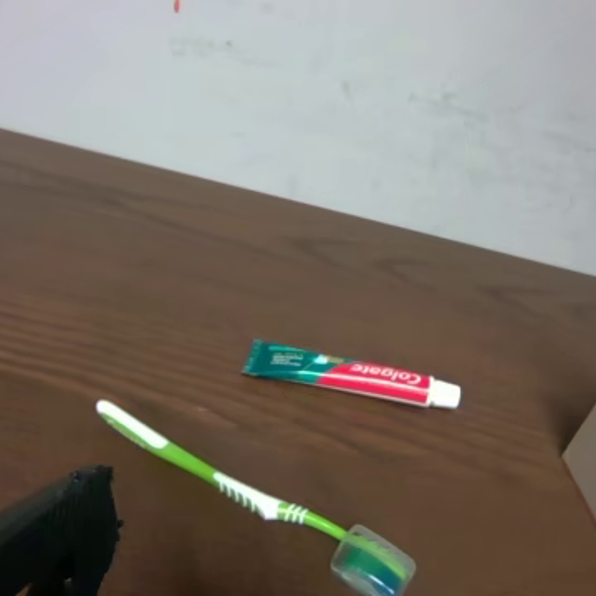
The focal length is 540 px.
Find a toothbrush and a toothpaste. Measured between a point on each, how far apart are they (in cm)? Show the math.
Toothbrush: at (374, 565), depth ≈ 25.2 cm
Toothpaste: at (297, 365), depth ≈ 36.2 cm
Gap across the image ≈ 9.5 cm
Depth gap = 36.2 - 25.2 = 11.0 cm
Distance = √(gap across the image² + depth gap²) = √(9.5² + 11.0²) = 14.5 cm
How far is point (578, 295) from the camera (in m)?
0.586
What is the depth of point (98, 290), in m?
0.396
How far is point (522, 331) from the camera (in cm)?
49.3
